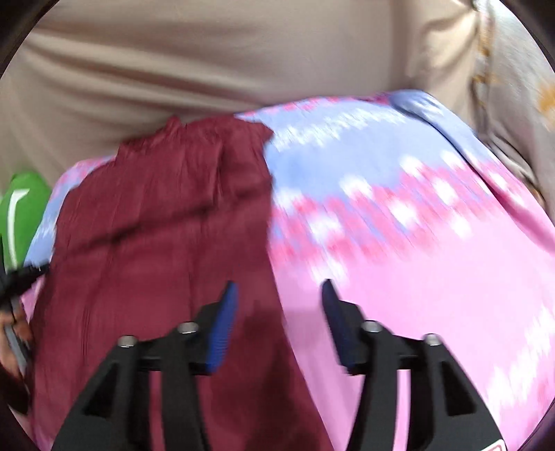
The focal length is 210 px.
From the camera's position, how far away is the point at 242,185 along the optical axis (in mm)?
269

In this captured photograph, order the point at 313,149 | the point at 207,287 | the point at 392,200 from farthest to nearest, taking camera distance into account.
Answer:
1. the point at 313,149
2. the point at 392,200
3. the point at 207,287

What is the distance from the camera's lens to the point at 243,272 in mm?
204

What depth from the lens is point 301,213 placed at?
26.6 centimetres

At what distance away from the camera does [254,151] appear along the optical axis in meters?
0.277

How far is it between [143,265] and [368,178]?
324 millimetres

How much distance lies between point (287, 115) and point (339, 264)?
326mm

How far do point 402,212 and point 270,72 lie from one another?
1.217 ft

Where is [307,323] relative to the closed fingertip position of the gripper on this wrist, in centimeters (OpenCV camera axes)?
(2.4, 4.6, 5.8)

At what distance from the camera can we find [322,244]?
0.778 ft

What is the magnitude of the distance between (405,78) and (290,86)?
268 millimetres

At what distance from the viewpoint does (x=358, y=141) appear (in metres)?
0.318

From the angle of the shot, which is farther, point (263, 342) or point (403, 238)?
point (403, 238)

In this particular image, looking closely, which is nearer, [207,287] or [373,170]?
[207,287]

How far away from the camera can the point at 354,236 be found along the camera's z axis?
234mm

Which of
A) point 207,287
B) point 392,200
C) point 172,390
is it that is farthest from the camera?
point 392,200

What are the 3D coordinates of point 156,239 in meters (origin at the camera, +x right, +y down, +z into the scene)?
(-0.165, 0.007, 0.252)

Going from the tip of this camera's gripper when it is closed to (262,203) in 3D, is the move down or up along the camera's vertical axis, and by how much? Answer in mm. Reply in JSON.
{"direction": "up", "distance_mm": 75}

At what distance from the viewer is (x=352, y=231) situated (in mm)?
239

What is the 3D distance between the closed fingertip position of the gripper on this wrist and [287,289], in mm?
85

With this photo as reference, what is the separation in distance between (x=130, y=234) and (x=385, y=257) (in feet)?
1.119

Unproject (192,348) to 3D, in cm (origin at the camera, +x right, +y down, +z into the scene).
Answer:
(-3.3, 4.4, 6.8)

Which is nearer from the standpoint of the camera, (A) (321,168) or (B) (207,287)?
(B) (207,287)

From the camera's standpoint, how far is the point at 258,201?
269mm

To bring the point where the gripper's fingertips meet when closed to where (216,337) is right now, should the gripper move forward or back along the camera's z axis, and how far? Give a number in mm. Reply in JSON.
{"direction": "back", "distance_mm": 52}

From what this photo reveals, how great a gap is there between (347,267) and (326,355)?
0.305 ft

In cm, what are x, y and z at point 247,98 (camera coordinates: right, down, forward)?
(-7.1, -30.0, 40.2)
